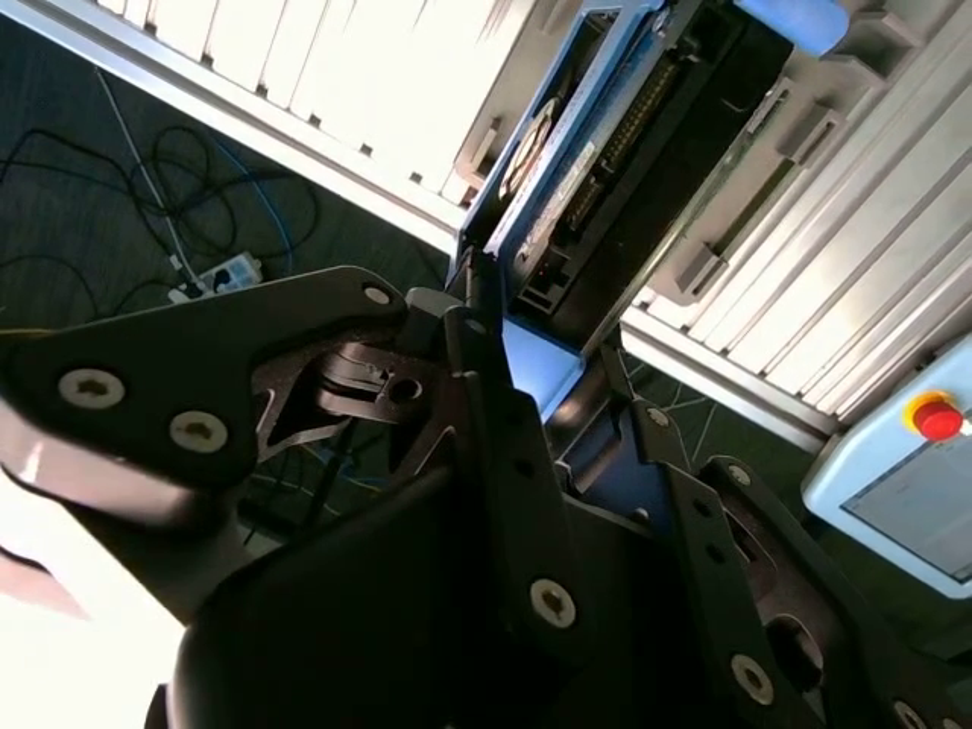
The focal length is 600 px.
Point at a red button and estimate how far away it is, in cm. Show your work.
Location: (939, 421)
Opposite edges: (930, 403), (947, 438)
Apparent size = √((947 - 930)² + (438 - 403)²) = 39 px
True size ≈ 3.0 cm
Depth = focal length × true size / apparent size = 600 × 3.0 / 39 = 46.2 cm
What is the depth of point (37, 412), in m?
0.06
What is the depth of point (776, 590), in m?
0.10
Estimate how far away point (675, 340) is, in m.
0.48
